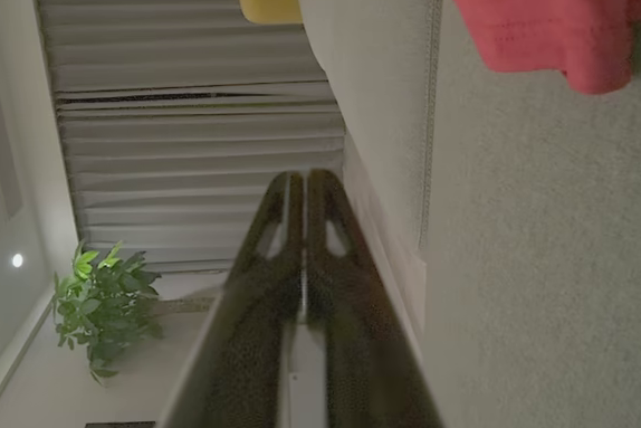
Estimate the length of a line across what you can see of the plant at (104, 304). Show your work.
Physical span ≈ 65.3 cm
Endpoints: (59, 341), (146, 271)
Span in the image = √((146 - 59)² + (341 - 271)²) = 112 px
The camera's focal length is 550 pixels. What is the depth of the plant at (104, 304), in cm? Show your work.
Distance from the camera = focal length × physical span / span in the image = 550 × 65.3 / 112 = 320.7 cm
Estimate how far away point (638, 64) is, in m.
0.168
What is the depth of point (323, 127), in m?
3.944
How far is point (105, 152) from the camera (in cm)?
396.9
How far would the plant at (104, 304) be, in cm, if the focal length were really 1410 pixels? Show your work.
Distance from the camera = focal length × physical span / span in the image = 1410 × 65.3 / 112 = 822.1 cm
